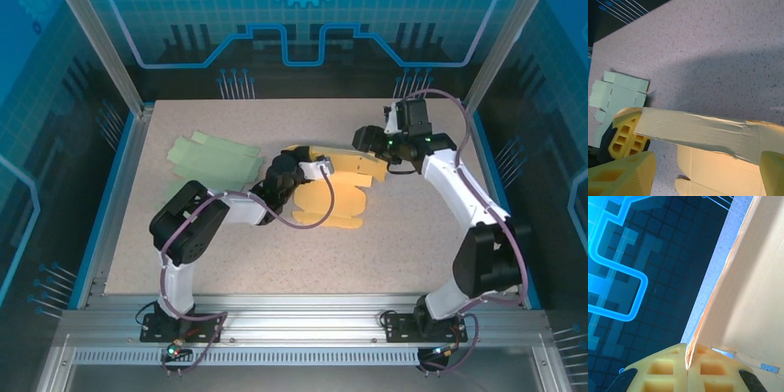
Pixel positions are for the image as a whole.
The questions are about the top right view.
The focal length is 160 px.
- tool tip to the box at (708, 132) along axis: 6 cm
